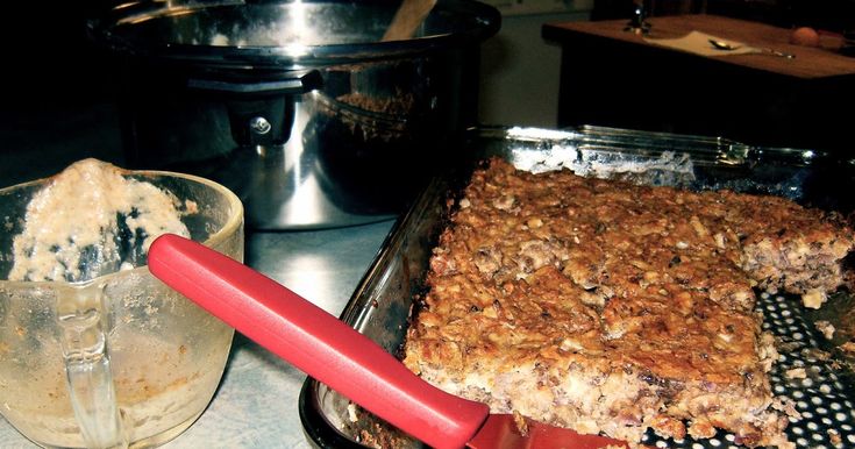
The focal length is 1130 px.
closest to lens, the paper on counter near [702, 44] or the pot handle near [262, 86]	The pot handle
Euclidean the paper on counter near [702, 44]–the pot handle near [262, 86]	1.397 m
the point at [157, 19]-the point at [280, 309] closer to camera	The point at [280, 309]
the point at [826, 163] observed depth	1.068 m
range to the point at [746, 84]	1.922 m
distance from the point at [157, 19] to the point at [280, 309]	0.601 m
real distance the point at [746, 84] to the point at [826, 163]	0.889 m
